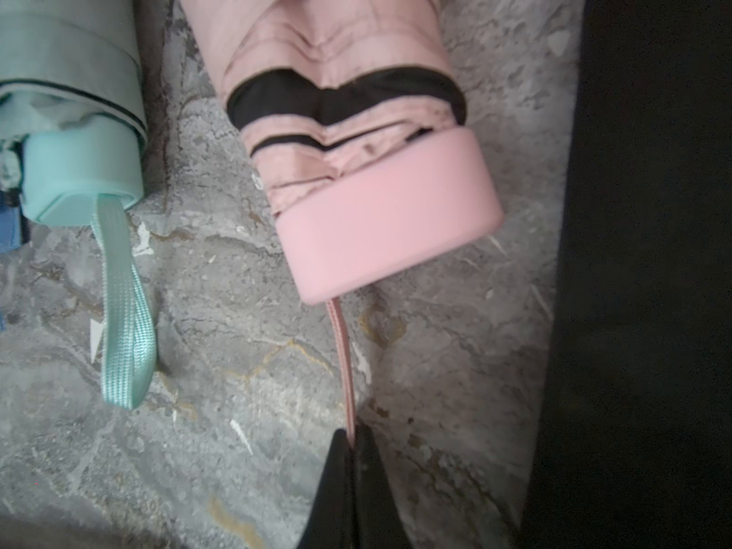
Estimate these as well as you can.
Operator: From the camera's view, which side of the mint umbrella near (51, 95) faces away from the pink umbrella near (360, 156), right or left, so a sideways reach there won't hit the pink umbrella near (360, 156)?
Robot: Left.
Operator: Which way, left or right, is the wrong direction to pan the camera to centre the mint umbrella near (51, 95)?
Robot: Right.
